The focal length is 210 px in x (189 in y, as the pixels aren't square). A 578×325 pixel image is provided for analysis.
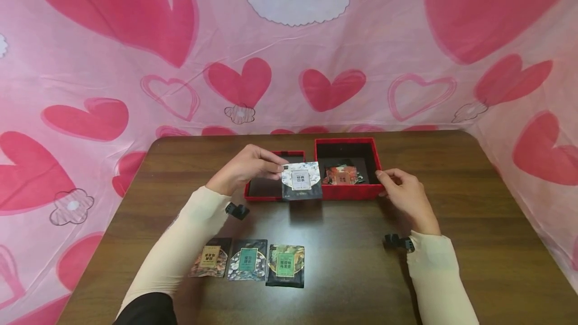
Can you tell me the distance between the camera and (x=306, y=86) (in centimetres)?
50.0

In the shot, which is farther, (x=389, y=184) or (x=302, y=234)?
(x=302, y=234)

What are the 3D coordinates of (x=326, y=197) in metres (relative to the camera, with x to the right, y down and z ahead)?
(0.087, 0.095, 0.501)

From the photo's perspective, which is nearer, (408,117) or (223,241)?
(223,241)

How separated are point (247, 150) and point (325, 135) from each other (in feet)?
1.13

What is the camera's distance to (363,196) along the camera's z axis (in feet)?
1.63

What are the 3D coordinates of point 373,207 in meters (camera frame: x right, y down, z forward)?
(0.206, 0.127, 0.516)

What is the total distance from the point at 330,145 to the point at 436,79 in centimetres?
28.7

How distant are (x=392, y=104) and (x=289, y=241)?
464 mm

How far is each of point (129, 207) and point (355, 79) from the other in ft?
2.22

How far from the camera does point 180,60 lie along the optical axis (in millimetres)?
461

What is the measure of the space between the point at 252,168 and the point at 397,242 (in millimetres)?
332

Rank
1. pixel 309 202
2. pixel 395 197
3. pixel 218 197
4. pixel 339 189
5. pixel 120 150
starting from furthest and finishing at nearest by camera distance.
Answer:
pixel 120 150, pixel 309 202, pixel 339 189, pixel 395 197, pixel 218 197

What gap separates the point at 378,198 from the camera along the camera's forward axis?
1.717 ft

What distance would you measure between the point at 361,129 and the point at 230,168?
44.8 cm

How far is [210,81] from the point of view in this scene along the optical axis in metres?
0.50

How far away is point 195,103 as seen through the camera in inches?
22.38

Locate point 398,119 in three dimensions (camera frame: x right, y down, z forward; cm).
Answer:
(31.0, -13.3, 59.8)

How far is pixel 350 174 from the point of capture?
55.6cm

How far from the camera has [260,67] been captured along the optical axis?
1.537 feet

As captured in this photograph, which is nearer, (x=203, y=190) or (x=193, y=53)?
(x=203, y=190)

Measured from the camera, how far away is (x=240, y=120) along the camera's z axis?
61.9 cm

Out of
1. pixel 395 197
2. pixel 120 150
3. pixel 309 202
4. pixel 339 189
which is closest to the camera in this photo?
pixel 395 197
